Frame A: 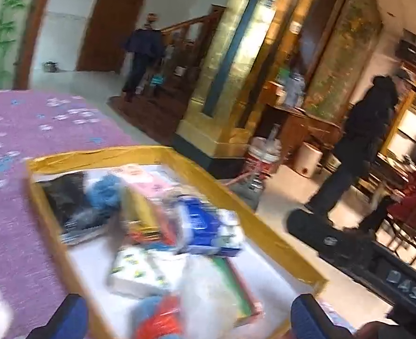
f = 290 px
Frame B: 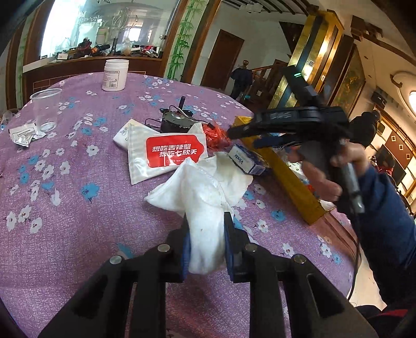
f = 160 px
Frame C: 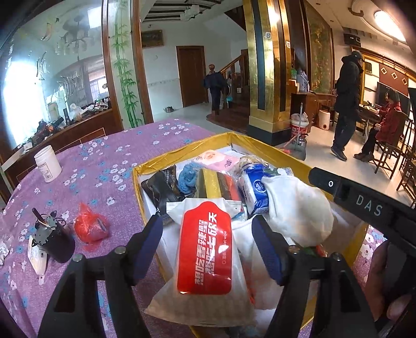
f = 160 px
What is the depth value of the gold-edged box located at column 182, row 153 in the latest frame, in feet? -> 1.0
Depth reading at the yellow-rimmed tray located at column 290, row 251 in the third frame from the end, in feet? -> 1.1
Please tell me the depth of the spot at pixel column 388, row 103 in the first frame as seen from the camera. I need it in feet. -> 6.3
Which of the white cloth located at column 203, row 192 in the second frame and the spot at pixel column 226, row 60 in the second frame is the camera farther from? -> spot at pixel column 226, row 60 in the second frame
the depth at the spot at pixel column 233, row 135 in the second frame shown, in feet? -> 0.7
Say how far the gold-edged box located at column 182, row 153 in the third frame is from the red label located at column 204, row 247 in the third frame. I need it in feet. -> 0.8
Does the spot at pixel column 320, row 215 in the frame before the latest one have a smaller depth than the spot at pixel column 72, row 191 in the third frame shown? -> Yes.
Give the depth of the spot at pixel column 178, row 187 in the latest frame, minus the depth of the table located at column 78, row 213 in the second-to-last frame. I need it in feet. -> 0.4
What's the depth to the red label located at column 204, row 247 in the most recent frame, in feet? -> 0.4
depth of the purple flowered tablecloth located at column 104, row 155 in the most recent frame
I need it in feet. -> 1.5
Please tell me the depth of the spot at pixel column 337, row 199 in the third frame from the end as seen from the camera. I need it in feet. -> 7.9
